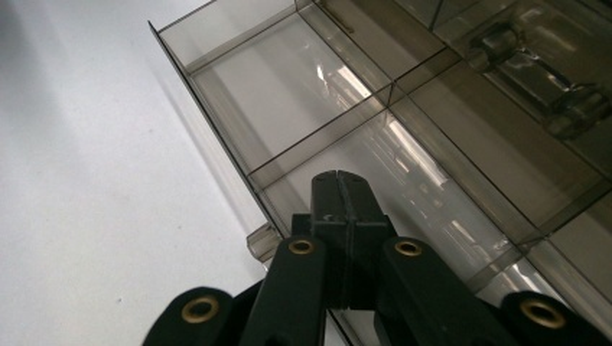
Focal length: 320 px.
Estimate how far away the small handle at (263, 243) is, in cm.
12.0
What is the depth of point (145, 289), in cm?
12.0
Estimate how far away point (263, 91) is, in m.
0.149
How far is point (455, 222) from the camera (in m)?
0.117
